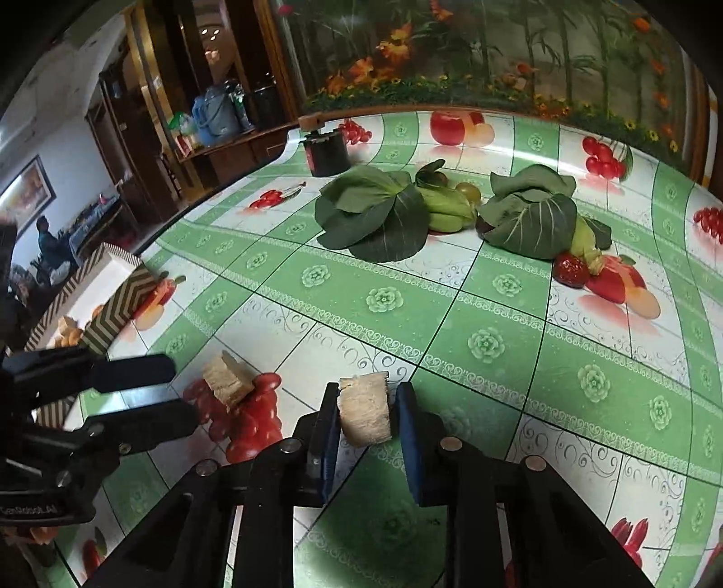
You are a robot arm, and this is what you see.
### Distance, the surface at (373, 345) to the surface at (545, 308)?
My estimate is 11.0 cm.

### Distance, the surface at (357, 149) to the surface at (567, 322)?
My estimate is 38.7 cm.

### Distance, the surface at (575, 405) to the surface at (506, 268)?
My estimate is 10.5 cm.

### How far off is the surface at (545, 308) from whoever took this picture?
Close to 14.7 cm.

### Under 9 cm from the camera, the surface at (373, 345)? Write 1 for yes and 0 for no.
0

